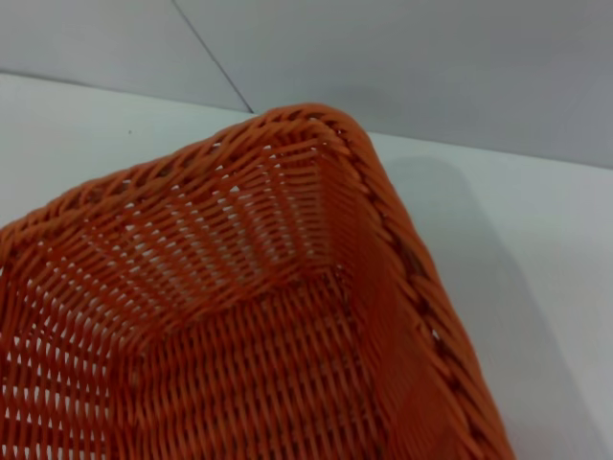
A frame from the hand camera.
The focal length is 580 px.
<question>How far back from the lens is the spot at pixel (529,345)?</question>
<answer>Somewhere near 267 mm.</answer>
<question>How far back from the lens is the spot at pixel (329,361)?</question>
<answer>Somewhere near 292 mm.</answer>
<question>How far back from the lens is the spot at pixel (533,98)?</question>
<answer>Somewhere near 271 mm.</answer>
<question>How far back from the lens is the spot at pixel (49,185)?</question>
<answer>Somewhere near 462 mm.</answer>
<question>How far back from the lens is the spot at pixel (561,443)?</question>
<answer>Somewhere near 244 mm.</answer>
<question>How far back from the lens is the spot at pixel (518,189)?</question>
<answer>Somewhere near 308 mm.</answer>
